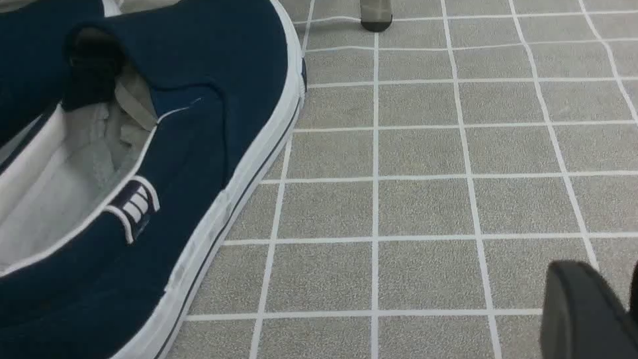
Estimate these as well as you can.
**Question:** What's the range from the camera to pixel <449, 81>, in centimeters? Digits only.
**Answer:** 37.9

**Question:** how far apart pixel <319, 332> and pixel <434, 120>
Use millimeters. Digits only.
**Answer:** 152

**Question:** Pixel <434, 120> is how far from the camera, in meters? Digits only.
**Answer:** 0.353

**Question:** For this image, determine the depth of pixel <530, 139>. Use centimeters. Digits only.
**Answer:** 33.1

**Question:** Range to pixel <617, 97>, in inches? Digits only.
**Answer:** 13.7

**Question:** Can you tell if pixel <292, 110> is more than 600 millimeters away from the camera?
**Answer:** no

